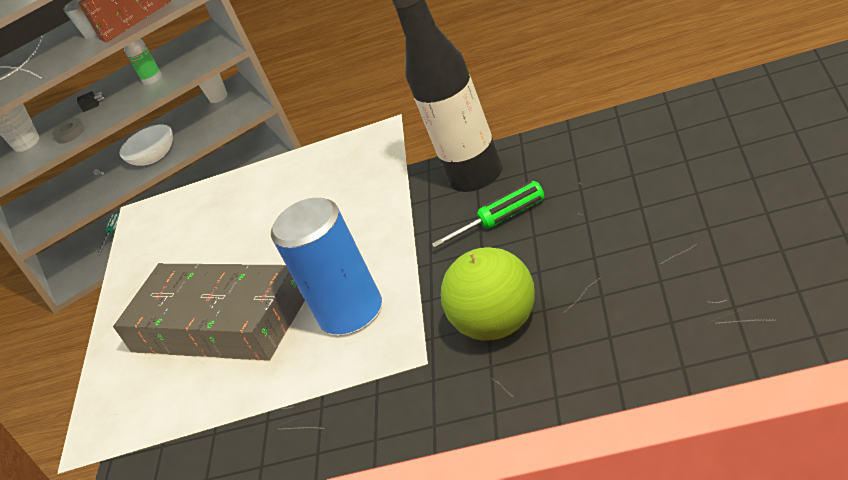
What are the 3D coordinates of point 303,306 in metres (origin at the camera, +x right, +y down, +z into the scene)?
(-0.119, 0.066, 1.118)

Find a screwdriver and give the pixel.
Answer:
[503, 208]

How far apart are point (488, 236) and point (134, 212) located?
0.488 metres

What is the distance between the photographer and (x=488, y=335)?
963 mm

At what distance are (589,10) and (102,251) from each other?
136.7 centimetres

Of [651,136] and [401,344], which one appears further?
[651,136]

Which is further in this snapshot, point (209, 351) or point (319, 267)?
point (209, 351)

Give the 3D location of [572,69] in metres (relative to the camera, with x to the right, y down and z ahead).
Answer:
(0.357, -0.410, 2.712)

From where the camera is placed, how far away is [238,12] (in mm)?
3614

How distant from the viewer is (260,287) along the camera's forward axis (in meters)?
1.096

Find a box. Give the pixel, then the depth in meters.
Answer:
[211, 311], 1.093 meters

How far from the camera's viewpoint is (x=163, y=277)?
1.165m

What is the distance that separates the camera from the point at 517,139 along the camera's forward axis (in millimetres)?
1213

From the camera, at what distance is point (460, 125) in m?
1.119

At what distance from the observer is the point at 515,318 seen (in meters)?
0.956

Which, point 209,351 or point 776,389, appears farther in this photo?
point 209,351

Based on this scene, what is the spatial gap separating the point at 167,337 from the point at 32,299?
177.3 centimetres

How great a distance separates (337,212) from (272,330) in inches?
5.74

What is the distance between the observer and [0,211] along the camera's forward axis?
8.845 feet
